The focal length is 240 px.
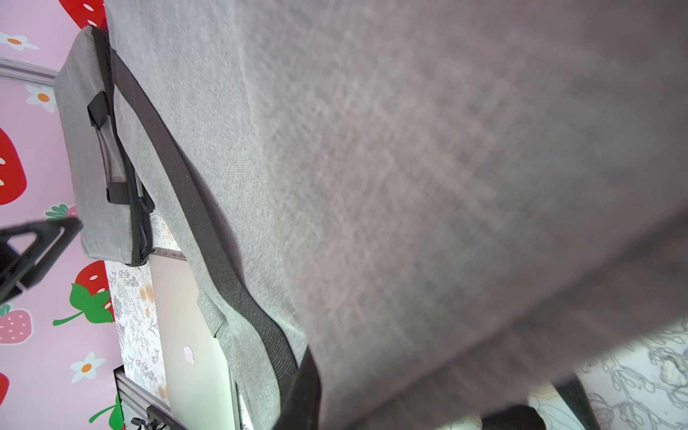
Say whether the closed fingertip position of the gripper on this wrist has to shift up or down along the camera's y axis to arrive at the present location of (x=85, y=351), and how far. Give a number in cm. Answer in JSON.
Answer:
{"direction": "down", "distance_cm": 29.1}

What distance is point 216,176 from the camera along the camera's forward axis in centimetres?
15.3

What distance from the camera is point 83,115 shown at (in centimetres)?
46.9

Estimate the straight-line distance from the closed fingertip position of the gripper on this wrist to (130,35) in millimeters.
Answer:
289

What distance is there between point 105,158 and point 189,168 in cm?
42.5

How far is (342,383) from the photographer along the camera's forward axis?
7.0 centimetres

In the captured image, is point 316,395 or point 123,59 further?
point 123,59

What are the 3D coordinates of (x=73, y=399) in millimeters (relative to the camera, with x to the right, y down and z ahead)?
(-670, 442, 607)

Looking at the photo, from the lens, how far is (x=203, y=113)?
14.9 centimetres

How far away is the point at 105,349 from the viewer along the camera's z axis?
66.1cm

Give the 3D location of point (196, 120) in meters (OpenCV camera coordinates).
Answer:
(-0.094, -0.055, 0.157)

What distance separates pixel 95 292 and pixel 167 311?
1.392ft

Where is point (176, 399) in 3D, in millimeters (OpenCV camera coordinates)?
(-323, 348, 477)

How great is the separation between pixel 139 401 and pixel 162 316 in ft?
1.123

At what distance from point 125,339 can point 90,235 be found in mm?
259

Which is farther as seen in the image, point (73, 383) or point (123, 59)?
point (73, 383)

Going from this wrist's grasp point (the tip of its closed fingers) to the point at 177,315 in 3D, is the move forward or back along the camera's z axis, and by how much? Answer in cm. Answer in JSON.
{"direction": "forward", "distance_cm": 31.4}

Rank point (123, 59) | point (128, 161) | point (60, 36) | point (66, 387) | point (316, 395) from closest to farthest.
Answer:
point (316, 395) → point (123, 59) → point (128, 161) → point (60, 36) → point (66, 387)

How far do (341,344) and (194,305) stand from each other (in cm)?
38.0

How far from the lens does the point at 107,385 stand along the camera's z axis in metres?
0.662

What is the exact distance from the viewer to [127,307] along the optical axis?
57.5 centimetres

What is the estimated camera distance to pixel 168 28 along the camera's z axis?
0.158m

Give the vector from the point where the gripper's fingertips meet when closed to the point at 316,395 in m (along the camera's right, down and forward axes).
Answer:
(-0.007, -0.006, -0.032)

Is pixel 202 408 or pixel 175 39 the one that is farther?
pixel 202 408

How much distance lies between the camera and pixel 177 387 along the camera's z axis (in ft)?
1.550

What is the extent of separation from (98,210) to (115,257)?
0.099 metres

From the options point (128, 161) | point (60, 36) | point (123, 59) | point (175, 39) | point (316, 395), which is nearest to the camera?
point (316, 395)
